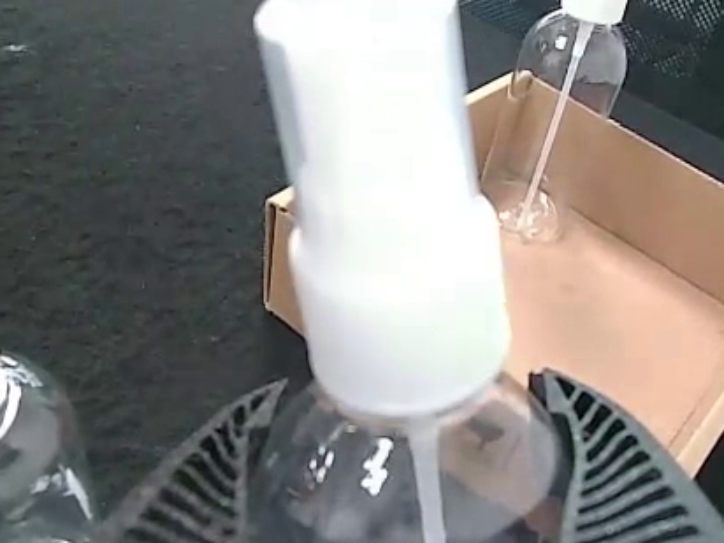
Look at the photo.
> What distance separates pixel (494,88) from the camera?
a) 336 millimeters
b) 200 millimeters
a
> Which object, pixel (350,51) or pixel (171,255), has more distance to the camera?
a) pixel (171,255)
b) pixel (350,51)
a
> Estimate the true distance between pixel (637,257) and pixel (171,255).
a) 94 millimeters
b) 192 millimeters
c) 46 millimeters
b
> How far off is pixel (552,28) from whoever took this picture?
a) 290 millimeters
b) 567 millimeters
a
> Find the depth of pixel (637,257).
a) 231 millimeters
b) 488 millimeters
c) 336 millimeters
c
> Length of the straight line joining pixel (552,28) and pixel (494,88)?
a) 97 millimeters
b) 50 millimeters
b
